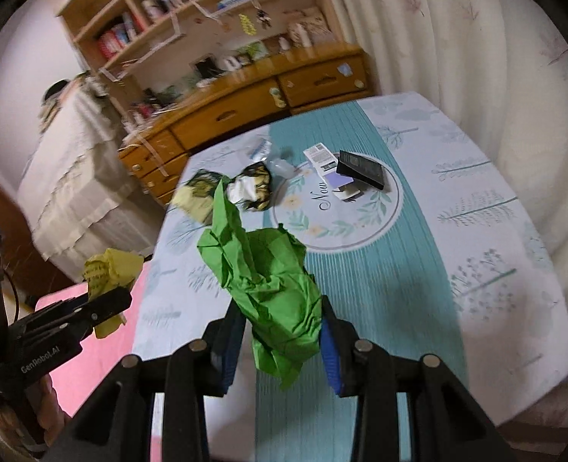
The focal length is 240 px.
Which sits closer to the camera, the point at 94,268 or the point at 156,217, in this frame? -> The point at 94,268 sits closer.
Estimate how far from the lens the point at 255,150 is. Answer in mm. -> Its depth is about 422 mm.
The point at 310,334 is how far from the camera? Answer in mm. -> The camera is 95 mm from the point at 310,334.
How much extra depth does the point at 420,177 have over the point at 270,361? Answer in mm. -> The point at 420,177 is farther by 204 mm.
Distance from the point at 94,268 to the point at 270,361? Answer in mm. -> I get 159 mm.
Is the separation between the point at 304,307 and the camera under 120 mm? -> yes
